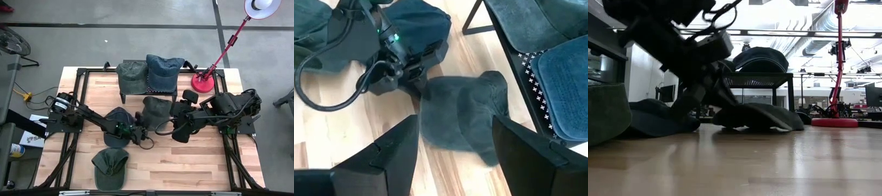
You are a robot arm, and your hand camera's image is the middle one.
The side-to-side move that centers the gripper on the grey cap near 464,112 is 4.1 centimeters to the right.
